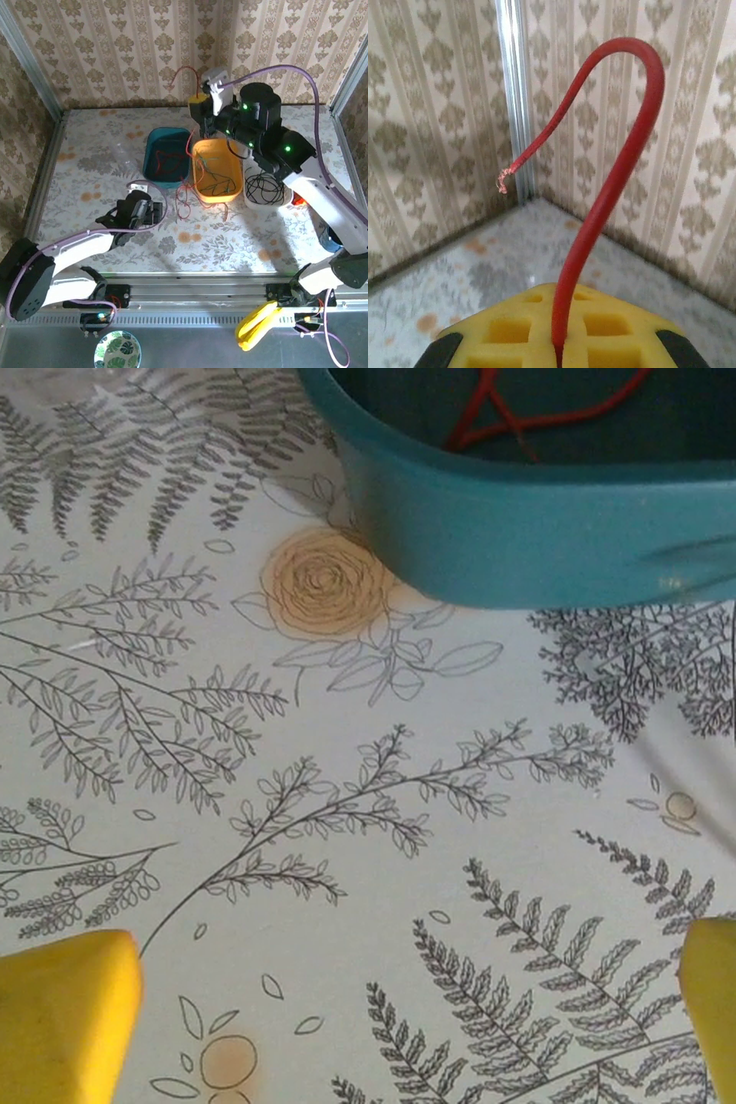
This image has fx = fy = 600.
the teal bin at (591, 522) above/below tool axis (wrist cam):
5.8 cm up.
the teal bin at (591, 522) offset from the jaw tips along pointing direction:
5.9 cm.
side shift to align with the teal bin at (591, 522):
3.7 cm right.
